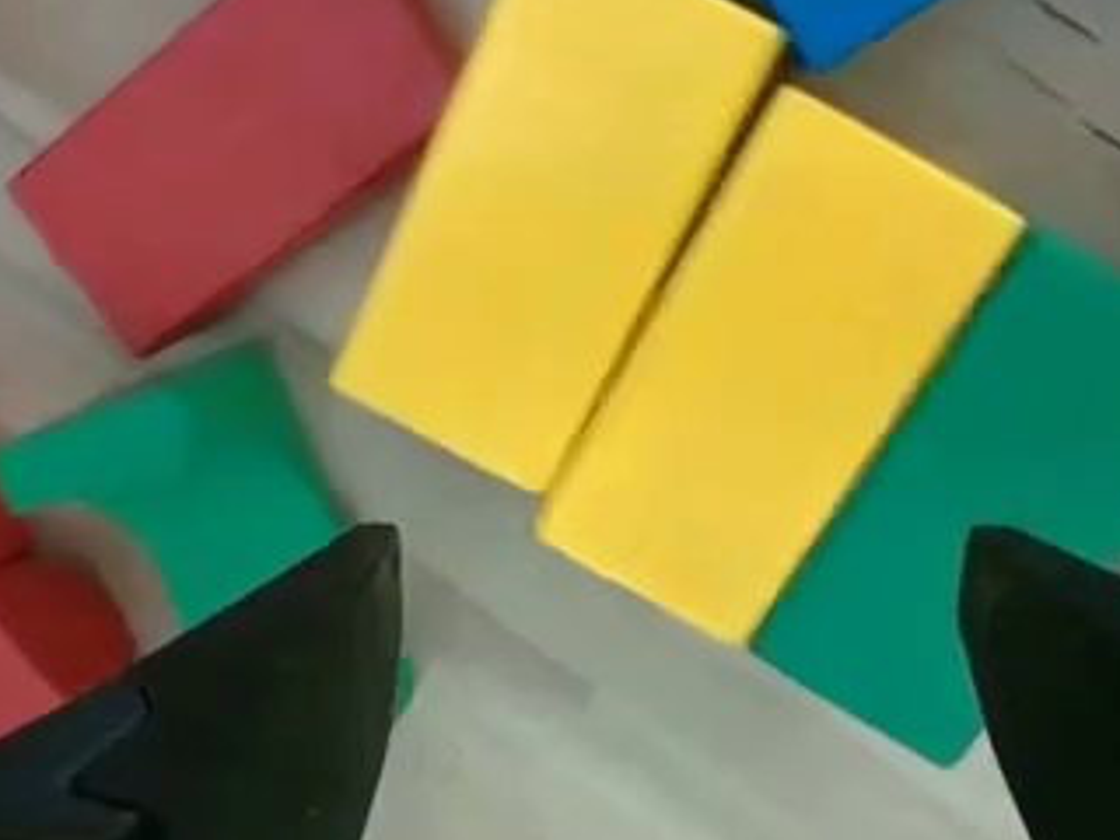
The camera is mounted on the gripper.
Which way should the wrist camera pan, left or right, to push the yellow block near column 855, row 246 out of the image soonest? Answer: left
To spot the yellow block near column 855, row 246 near the end of an edge-to-edge sweep of the photo, should the sweep begin at the left or right edge? Answer: left
